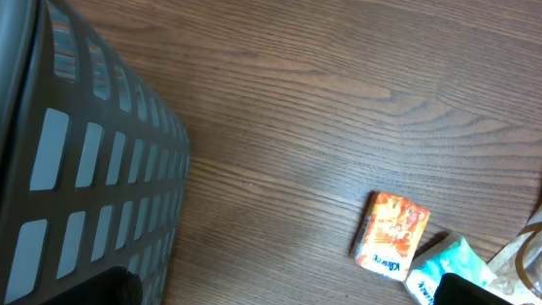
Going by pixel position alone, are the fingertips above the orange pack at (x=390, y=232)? No
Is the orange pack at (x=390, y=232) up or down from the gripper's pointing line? Down
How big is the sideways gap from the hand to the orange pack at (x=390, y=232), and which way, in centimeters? 10 cm to the right
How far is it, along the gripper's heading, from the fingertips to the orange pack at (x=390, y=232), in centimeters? 18 cm
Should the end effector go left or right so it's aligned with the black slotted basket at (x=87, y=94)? Left
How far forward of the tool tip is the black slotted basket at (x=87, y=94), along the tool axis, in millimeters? 46 mm
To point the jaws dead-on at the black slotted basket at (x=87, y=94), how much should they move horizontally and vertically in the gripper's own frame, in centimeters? 7 cm to the left, 5 cm up
